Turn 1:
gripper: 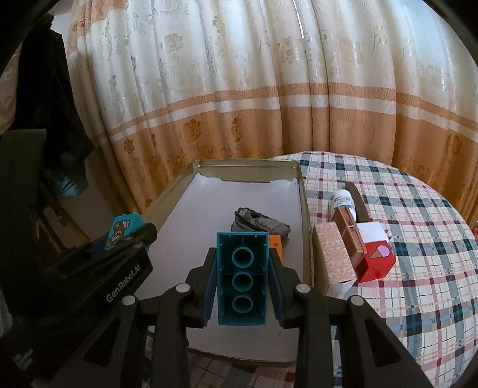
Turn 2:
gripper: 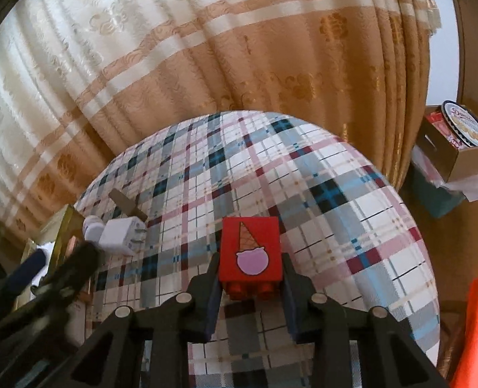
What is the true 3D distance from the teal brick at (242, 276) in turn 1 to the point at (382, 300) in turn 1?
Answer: 15.7 cm.
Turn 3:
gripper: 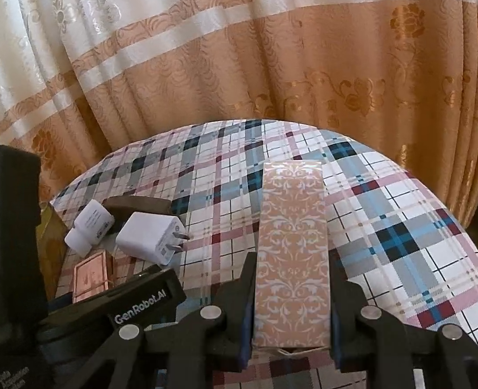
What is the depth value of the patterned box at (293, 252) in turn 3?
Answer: 9.4 cm.
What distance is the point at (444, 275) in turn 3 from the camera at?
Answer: 11.6 cm.
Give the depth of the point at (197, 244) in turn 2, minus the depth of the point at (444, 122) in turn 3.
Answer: -25.4 cm.
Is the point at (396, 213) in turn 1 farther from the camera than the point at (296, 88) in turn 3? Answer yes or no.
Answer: No.
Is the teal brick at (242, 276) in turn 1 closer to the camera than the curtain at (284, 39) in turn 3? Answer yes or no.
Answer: Yes.
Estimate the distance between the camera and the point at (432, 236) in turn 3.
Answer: 13.7 cm.
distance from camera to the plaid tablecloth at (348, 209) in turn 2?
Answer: 12.4 cm.
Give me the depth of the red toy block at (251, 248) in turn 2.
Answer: 10.3 cm.
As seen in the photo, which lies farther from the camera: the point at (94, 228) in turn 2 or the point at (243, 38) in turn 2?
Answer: The point at (243, 38) in turn 2.
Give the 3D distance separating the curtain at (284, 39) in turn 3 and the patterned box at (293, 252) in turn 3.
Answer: 36.5 cm.
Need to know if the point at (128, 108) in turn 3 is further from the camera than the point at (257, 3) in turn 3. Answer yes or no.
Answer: Yes.
